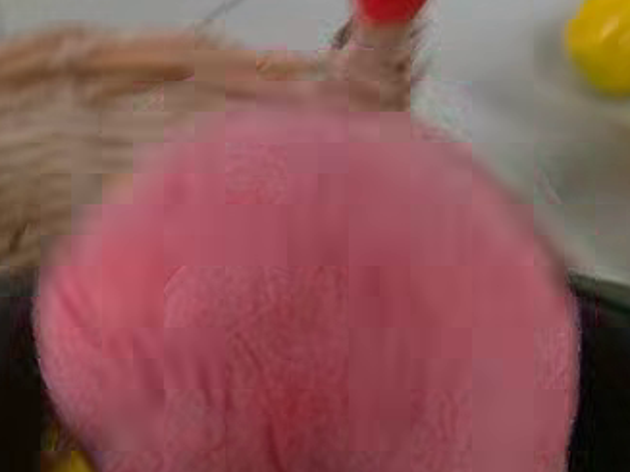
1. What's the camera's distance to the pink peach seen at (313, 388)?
It's 67 mm away.
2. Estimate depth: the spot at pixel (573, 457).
Its depth is about 87 mm.
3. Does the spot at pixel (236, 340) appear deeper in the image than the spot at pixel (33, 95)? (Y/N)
N
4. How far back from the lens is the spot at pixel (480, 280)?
Around 74 mm.
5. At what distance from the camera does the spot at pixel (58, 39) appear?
Maybe 159 mm.
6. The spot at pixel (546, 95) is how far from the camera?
Looks like 325 mm.
